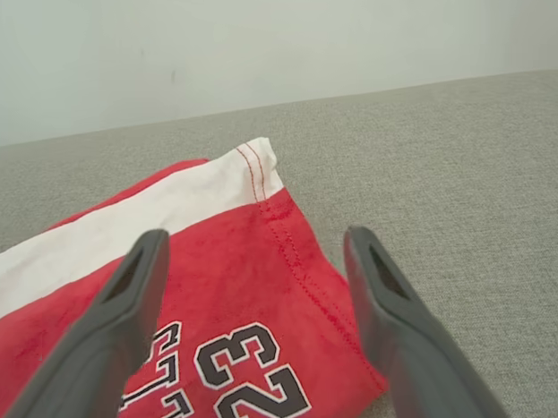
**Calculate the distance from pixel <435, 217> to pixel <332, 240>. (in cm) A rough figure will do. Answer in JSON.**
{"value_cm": 6}

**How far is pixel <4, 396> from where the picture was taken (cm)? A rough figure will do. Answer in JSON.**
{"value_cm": 17}

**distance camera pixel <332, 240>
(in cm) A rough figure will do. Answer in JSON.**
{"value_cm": 25}

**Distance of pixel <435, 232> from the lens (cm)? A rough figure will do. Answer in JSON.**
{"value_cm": 25}

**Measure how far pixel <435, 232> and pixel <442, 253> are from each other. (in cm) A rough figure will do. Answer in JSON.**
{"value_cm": 2}

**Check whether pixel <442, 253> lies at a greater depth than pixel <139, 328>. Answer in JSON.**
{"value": true}

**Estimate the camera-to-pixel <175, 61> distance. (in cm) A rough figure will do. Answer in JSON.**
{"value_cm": 61}

